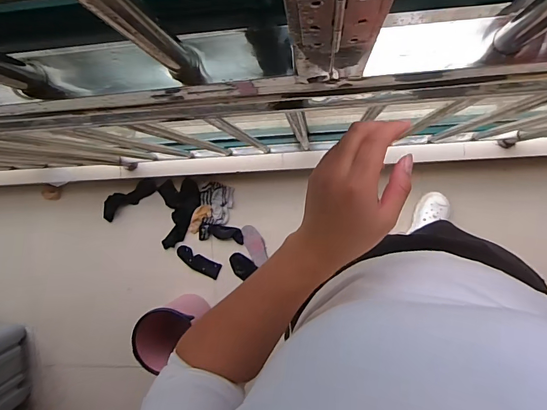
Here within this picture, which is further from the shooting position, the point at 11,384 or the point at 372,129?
the point at 11,384

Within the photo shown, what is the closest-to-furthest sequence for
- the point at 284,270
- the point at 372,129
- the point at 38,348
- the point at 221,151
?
the point at 372,129 < the point at 284,270 < the point at 221,151 < the point at 38,348

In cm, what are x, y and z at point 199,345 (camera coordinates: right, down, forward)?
(-7.7, 14.5, 38.9)

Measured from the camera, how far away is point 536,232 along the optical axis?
1388mm

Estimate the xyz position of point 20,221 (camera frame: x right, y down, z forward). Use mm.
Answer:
(-1117, 73, 1652)

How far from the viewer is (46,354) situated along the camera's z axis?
1.543m

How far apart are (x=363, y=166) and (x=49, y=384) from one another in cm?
175.3

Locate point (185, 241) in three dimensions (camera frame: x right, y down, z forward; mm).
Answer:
(-343, 143, 1453)

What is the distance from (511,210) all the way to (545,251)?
7.43 inches

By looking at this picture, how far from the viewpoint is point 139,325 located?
4.042 feet

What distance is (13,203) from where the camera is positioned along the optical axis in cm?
161.0

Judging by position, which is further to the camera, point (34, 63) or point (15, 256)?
point (15, 256)

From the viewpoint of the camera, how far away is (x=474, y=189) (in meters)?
1.433

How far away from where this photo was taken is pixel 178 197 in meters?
1.463

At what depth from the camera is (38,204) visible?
1.590 metres

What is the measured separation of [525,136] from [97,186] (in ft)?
4.881

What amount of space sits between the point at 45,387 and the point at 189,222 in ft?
2.948

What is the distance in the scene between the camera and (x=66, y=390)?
5.124 feet

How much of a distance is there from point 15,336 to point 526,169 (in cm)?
200.9

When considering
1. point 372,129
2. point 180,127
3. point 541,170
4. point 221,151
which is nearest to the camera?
point 372,129

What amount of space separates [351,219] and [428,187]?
1297 millimetres

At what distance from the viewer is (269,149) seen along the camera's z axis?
1183 mm
